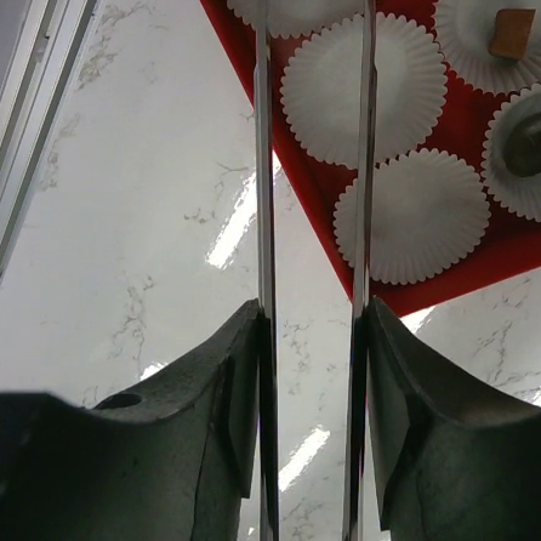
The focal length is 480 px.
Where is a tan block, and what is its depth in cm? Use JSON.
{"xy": [512, 32], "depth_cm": 20.9}
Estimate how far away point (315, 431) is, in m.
0.342
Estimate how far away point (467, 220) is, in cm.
25.0
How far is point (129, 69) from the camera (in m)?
0.265
